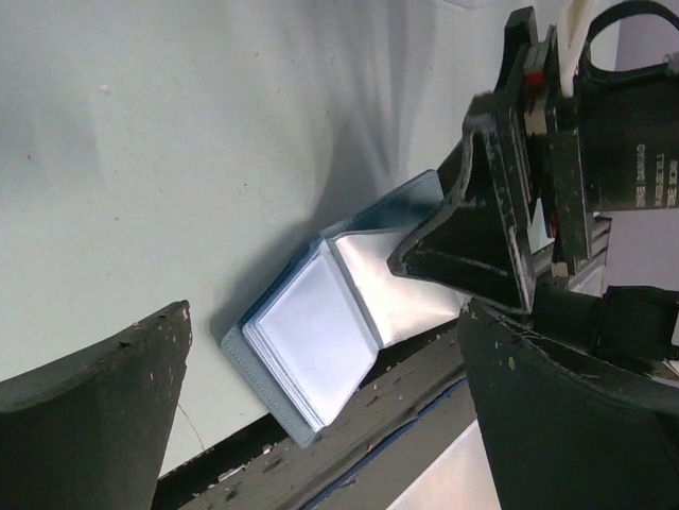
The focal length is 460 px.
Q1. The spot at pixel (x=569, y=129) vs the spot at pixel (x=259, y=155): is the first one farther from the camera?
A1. no

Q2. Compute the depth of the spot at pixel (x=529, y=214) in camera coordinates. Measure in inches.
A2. 7.4

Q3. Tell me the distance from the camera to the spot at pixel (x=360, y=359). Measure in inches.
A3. 11.2

